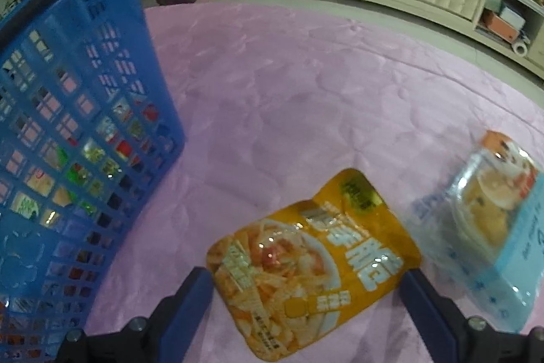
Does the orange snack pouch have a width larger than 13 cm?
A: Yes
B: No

B

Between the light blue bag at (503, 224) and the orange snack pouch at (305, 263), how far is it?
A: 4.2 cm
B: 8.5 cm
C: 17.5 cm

B

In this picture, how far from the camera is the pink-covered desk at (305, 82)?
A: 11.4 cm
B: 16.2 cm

B

